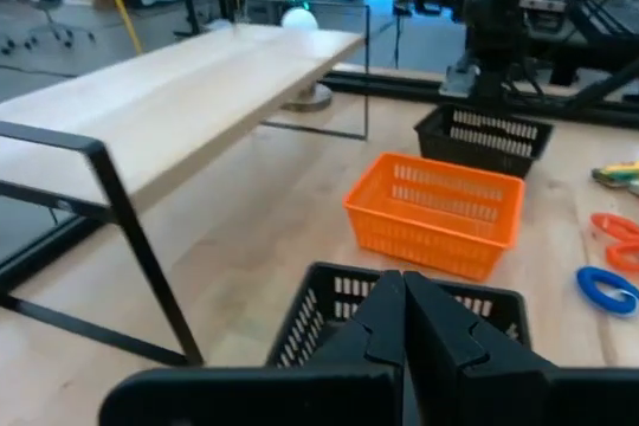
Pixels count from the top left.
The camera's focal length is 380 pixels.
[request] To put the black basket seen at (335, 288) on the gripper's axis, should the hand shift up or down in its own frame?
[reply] Down.
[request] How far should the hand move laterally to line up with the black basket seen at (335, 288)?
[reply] Left: 1.3 in.
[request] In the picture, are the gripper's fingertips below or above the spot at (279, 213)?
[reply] Below.
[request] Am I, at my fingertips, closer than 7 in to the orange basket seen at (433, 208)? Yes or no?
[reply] No.
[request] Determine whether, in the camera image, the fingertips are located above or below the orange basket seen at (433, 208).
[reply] Below.
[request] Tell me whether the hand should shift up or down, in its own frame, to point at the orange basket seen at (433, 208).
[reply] Down.
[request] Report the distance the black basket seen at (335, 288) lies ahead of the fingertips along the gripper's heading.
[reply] About 6.4 in.
